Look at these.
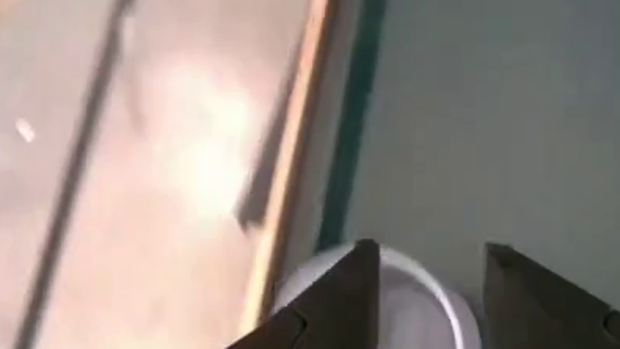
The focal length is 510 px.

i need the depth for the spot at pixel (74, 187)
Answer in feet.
~6 feet

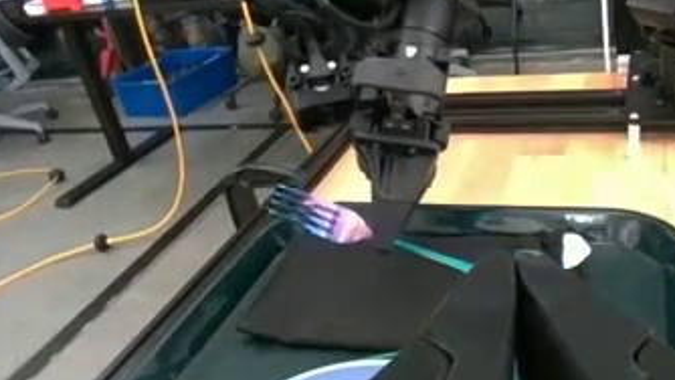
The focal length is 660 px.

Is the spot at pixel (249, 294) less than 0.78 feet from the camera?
no

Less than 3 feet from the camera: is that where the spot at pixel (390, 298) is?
yes

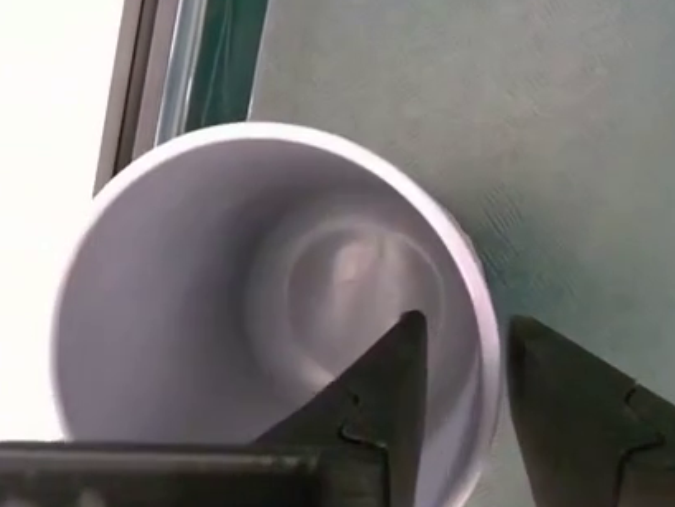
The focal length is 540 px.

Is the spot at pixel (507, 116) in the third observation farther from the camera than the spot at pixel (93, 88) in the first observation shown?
no

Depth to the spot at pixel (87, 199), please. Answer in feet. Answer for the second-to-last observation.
~10 feet

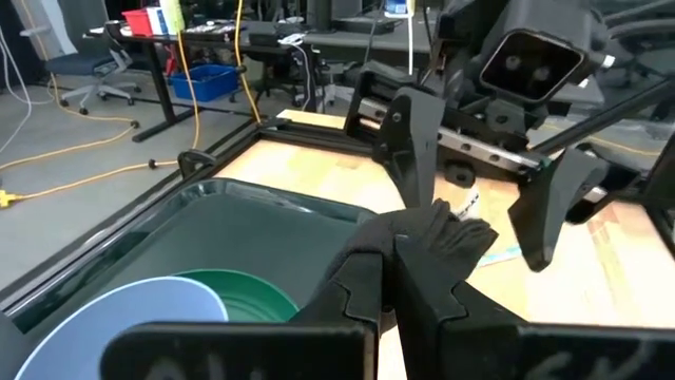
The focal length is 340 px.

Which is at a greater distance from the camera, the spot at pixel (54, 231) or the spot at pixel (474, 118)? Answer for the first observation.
the spot at pixel (54, 231)

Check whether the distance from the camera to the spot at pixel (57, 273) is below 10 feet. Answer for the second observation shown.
yes

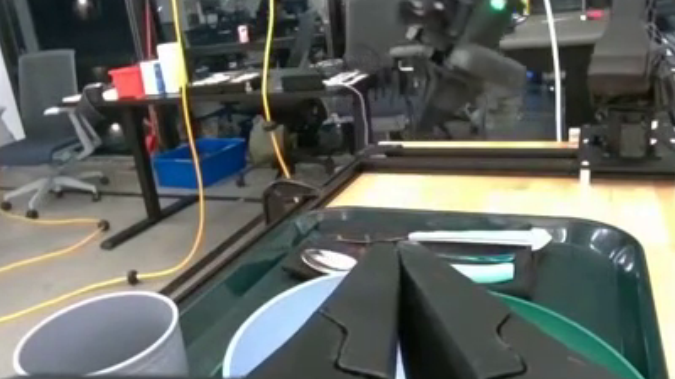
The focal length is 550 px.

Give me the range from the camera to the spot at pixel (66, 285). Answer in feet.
~8 feet

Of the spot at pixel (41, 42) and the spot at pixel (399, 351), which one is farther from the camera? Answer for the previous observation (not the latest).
the spot at pixel (41, 42)

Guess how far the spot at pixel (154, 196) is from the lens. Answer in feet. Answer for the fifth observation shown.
~10 feet

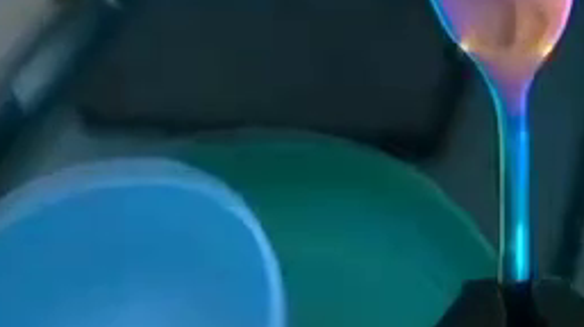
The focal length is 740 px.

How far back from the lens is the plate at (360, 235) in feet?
~1 foot

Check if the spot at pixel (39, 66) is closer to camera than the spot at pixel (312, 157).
no

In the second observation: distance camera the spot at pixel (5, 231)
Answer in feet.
~9 feet

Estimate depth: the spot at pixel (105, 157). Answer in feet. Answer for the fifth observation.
~14 feet

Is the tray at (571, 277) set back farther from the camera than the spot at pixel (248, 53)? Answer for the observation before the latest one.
no

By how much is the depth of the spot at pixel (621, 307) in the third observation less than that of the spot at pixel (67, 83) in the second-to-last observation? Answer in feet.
11 feet

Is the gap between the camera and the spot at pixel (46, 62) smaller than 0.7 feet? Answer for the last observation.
no

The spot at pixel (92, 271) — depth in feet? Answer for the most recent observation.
~1 foot

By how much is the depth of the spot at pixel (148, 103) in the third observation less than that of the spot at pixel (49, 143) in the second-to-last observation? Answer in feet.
12 feet

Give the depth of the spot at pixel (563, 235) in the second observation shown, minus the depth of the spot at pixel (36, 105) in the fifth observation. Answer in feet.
-11 feet

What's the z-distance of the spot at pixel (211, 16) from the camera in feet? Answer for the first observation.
~5 feet

